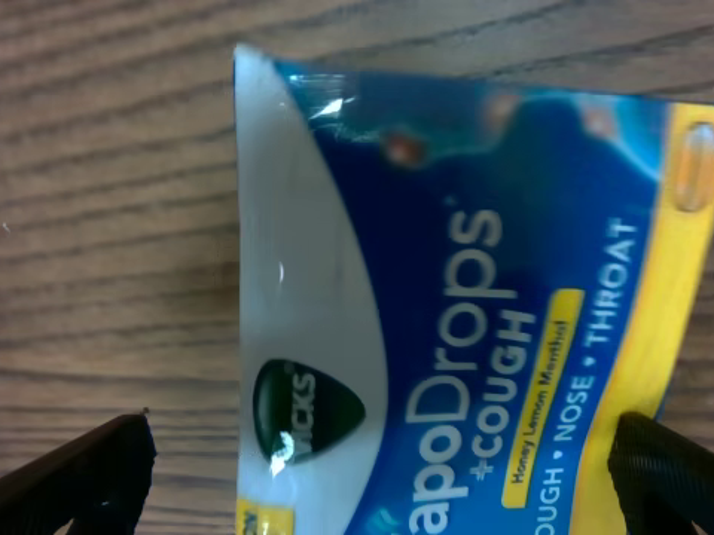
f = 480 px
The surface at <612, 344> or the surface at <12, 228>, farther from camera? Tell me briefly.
The surface at <12, 228> is further away.
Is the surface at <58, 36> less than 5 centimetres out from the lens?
no
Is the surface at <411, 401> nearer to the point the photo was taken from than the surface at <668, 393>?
yes
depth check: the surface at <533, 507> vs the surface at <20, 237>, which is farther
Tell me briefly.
The surface at <20, 237>, by depth.
